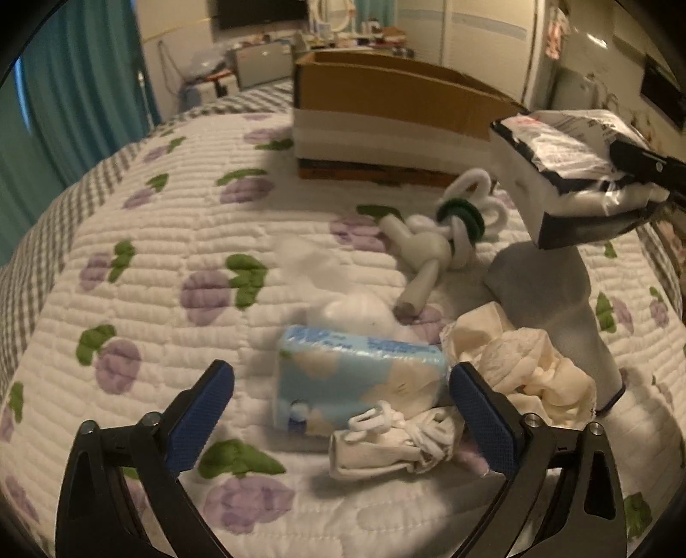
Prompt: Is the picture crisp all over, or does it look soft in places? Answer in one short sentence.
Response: It looks soft and a little grainy, especially in the background.

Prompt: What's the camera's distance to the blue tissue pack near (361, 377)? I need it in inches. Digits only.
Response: 3.8

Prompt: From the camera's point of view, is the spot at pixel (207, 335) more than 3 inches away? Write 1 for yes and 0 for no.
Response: 1

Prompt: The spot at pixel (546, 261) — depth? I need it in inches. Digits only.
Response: 4.9

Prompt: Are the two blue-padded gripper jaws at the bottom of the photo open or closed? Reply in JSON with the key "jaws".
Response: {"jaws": "open"}

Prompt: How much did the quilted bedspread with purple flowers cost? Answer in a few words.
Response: Can't tell from the photo.

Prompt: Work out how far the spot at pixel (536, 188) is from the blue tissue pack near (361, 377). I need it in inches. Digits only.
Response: 4.8

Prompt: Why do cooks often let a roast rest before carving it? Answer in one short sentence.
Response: Resting helps the meat keep more of its juices when it is cut.

